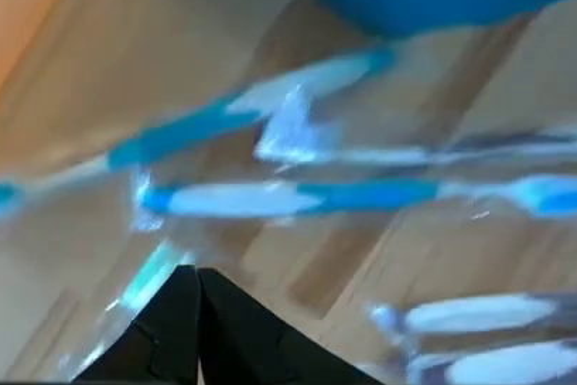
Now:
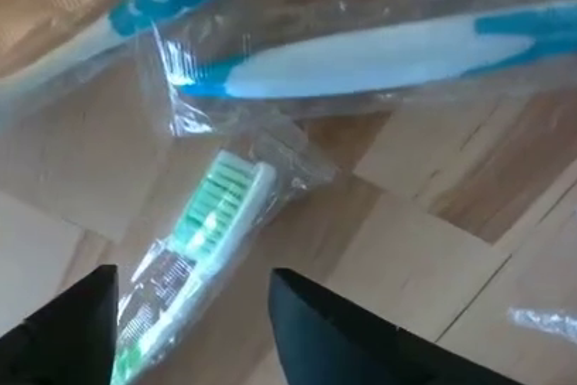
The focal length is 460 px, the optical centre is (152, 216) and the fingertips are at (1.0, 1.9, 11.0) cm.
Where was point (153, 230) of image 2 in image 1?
[111, 292]
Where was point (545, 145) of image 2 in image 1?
[342, 258]
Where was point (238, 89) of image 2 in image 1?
[175, 208]
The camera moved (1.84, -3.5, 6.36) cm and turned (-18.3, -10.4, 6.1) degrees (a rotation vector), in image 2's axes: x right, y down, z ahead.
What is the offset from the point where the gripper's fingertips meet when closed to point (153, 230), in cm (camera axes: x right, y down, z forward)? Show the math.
Match in image 1: (111, 292)
Lens distortion: small
With the camera's turn undone = (111, 292) rotated by (18.3, 10.4, -6.1) degrees = (196, 143)
Parallax in y = 143 - 230 = -87 px
Pixels from centre = 143 - 216 = -73 px
Depth = (focal length × move down - pixels from centre × move ahead) / parallax = (460 × (-3.5) - (-73) × 6.36) / (-87) = (-1610 - (-464.28)) / (-87) = -1145.72 / (-87) = 13.2 cm
Right of the camera = (x - centre x) × depth / focal length = (153 - 152) × 13.2 / 460 = 0.0 cm
Down from the camera = (y - centre y) × depth / focal length = (230 - 216) × 13.2 / 460 = 0.4 cm
From the fingertips = (right, down, depth) - fingertips = (0.0, 0.4, 13.2) - (1.0, 1.9, 11.0) = (-1.0, -1.5, 2.2) cm
If I closed now, would that point be between the fingertips? no
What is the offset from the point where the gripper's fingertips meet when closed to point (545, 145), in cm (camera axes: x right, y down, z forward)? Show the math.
Match in image 1: (342, 258)
Lens distortion: small
With the camera's turn undone = (342, 258) rotated by (18.3, 10.4, -6.1) degrees = (453, 77)
Parallax in x = 453 - 545 = -92 px
Pixels from centre = 453 - 152 = 301 px
Depth = (focal length × move right - pixels from centre × move ahead) / parallax = (460 × 1.84 - 301 × 6.36) / (-92) = (846.4 - 1914.36) / (-92) = -1067.96 / (-92) = 11.6 cm
Right of the camera ≈ 10.1 cm
Down from the camera ≈ -1.8 cm
From the fingertips = (right, down, depth) - fingertips = (10.1, -1.8, 11.6) - (1.0, 1.9, 11.0) = (9.1, -3.7, 0.6) cm
If I closed now, would that point be between the fingertips? no
